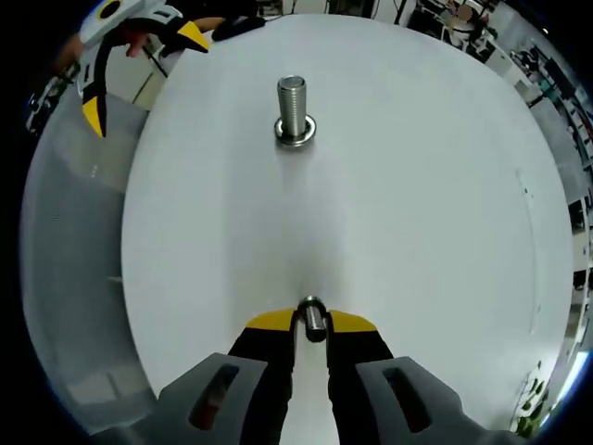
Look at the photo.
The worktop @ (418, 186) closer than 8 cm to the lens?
No.
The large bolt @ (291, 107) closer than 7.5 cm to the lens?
No.
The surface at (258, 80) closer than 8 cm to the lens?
No.
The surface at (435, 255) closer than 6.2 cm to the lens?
No.
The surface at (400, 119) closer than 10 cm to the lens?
No.
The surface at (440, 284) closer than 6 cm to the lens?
No.
